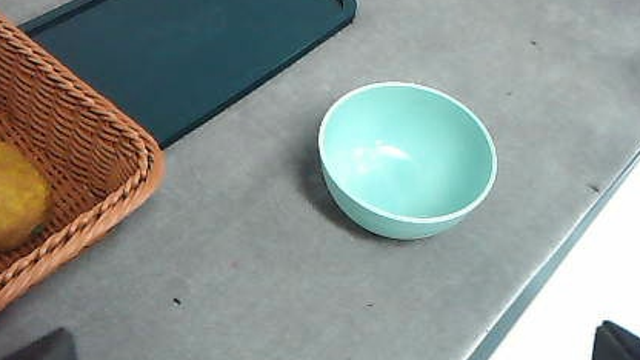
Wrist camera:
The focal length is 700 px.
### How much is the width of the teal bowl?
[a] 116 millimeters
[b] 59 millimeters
[a] 116 millimeters

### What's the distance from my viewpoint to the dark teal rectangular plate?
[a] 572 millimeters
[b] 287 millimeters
[a] 572 millimeters

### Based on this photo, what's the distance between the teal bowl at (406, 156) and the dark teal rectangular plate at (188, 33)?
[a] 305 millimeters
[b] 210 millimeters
[b] 210 millimeters

